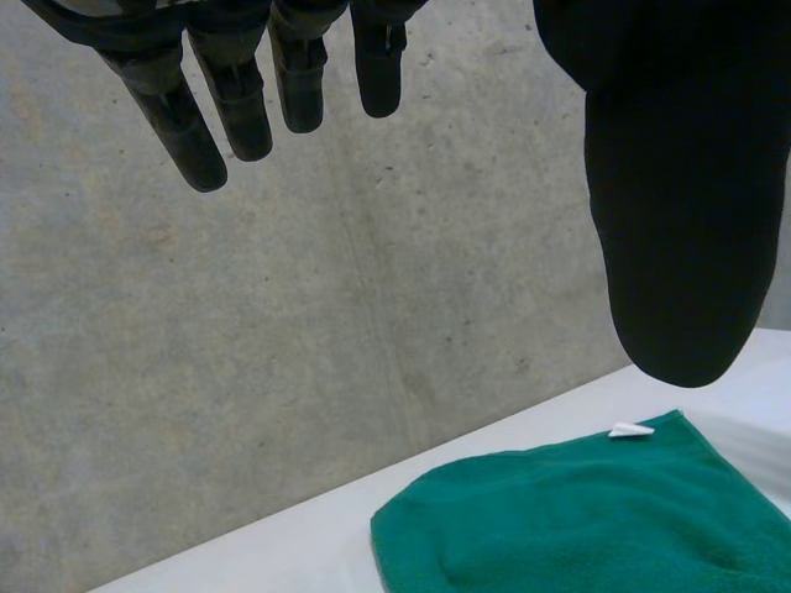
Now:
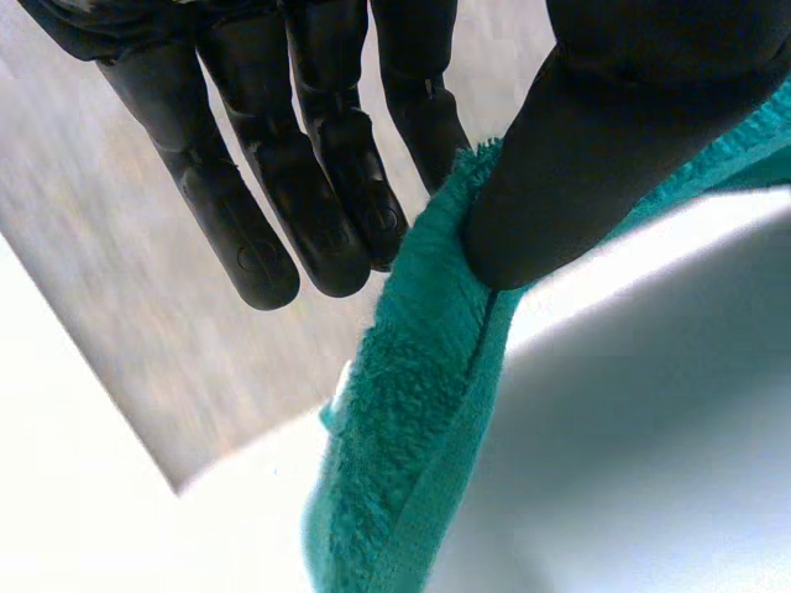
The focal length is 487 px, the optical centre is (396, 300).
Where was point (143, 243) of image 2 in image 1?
[29, 348]
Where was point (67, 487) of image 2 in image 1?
out of view
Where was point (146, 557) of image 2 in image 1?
out of view
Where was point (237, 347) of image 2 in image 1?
[109, 467]
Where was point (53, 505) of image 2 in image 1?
out of view
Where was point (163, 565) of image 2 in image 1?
out of view
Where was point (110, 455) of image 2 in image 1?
out of view
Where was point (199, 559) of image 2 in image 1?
out of view
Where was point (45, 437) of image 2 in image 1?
out of view
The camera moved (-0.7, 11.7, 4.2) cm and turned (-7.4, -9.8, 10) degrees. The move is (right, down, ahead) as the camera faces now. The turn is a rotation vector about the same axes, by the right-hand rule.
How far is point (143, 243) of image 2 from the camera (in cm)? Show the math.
Same point in image 1: (29, 348)
Lens distortion: small
Corrected for the turn = (29, 348) rotated by (7.4, 9.8, -10) degrees = (155, 333)
Shift in y = 333 - 243 = 90 px
Pixels from centre = 333 - 300 = 33 px
Depth = (focal length · move down - pixels from centre · move ahead) / shift = (487 · 11.7 - 33 · 4.2) / 90 = (5697.9 - 138.6) / 90 = 5559.3 / 90 = 61.8 cm
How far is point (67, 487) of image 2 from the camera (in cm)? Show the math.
Same point in image 1: out of view, so can't triangulate
Depth ≈ 48.3 cm
